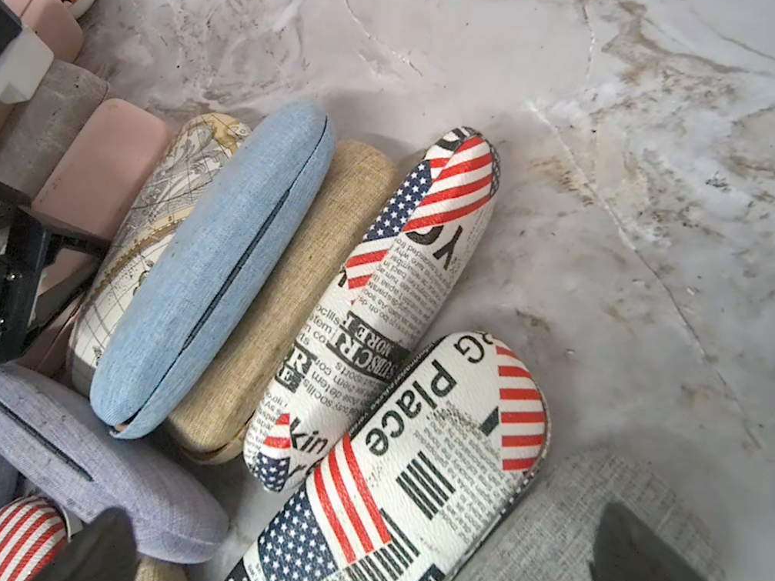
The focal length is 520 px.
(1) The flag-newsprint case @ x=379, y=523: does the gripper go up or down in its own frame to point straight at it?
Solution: Down.
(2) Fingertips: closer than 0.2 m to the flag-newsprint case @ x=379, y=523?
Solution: Yes.
